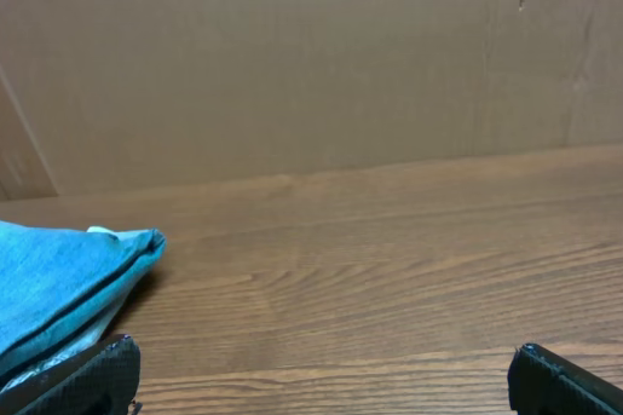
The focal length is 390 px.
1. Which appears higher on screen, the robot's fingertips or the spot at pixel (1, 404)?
the robot's fingertips
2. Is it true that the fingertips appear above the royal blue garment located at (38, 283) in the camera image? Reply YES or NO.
NO
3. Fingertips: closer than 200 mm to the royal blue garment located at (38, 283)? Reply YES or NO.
NO
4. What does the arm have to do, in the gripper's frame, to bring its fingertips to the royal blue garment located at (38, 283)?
left 244 mm, down 120 mm and forward 198 mm
